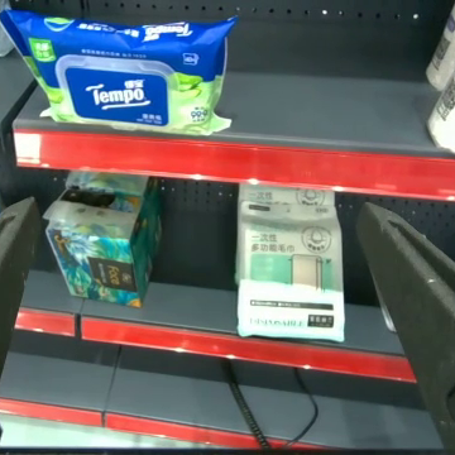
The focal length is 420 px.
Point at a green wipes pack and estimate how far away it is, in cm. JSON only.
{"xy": [129, 77], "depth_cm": 35.4}
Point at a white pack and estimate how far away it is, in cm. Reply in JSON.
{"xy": [290, 234], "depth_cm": 69.2}
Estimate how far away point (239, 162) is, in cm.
40.5
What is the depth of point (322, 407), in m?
0.93
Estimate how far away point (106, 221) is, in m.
0.59
